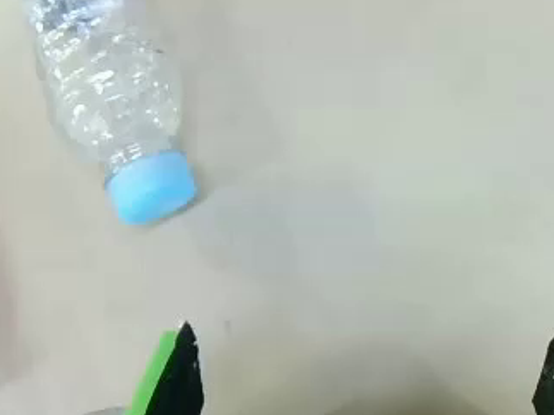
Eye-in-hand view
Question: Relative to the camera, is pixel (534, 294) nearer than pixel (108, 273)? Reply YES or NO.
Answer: YES

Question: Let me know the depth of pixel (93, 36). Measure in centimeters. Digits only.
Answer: 23.0

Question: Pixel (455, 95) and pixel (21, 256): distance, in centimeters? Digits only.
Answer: 20.7

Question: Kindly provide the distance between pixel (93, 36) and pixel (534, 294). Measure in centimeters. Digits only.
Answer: 19.8

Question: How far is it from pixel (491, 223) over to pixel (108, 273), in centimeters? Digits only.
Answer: 16.2

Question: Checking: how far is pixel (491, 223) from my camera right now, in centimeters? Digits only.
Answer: 23.0

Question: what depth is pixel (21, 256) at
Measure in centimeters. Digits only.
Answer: 27.7

